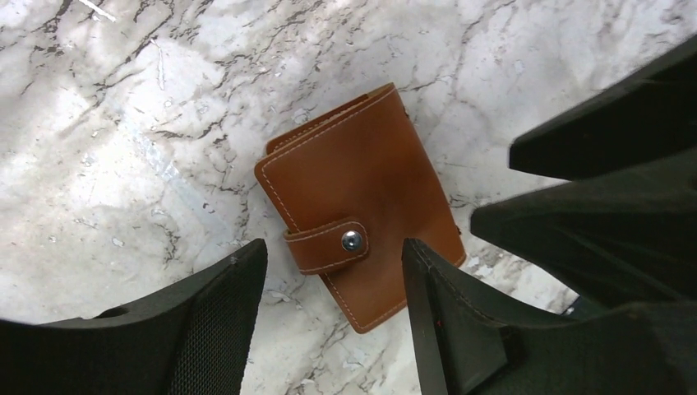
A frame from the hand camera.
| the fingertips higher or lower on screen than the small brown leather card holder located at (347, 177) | Lower. |
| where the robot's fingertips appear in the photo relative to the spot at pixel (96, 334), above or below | Above. |
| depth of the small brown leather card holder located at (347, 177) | 6 inches. |
